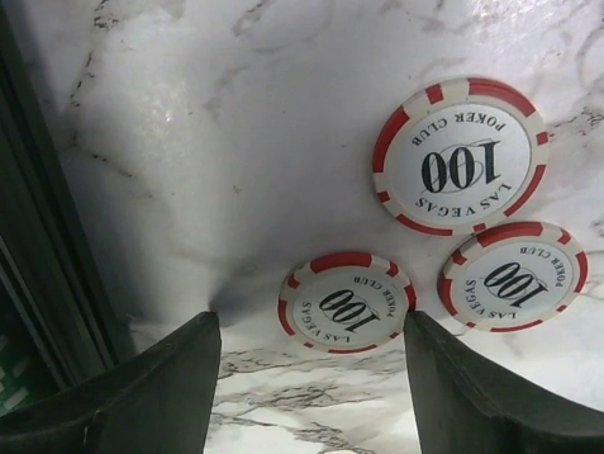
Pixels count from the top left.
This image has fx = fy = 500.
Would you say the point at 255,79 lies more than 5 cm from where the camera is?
yep
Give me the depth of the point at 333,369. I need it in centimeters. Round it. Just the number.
17
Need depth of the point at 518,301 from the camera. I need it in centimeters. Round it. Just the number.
14
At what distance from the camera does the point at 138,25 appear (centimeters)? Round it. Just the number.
10
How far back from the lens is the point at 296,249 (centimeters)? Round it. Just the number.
14
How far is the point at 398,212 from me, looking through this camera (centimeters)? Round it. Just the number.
12
